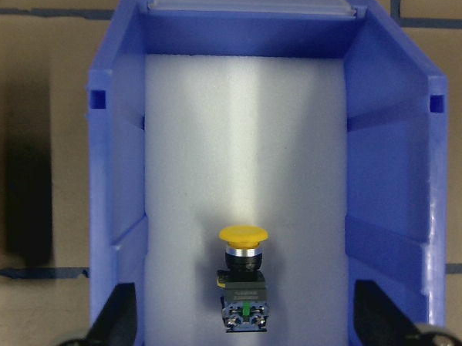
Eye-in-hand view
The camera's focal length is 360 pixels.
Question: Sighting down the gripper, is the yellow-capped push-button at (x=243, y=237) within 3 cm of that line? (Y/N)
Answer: Y

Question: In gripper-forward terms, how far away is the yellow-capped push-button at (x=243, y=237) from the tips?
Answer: 11.4 cm

